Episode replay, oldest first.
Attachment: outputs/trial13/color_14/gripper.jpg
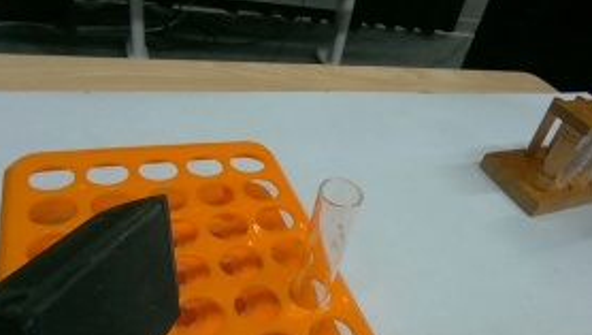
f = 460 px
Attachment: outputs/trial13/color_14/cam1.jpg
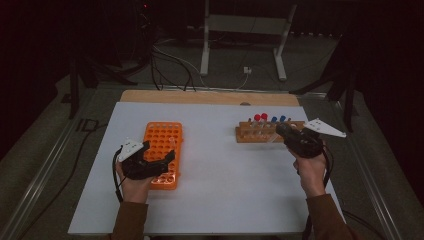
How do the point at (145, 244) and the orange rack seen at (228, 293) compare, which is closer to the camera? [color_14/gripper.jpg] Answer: The point at (145, 244).
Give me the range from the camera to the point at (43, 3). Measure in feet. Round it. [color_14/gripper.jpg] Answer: About 5 ft.
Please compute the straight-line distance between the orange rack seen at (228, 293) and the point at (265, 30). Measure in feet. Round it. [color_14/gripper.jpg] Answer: About 7 ft.
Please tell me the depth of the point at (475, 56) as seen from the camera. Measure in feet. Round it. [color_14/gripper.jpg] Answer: About 5 ft.
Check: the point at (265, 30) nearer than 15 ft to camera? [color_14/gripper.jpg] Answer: Yes.
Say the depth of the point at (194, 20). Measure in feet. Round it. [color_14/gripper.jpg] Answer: About 7 ft.
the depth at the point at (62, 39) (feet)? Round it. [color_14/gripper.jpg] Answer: About 6 ft.
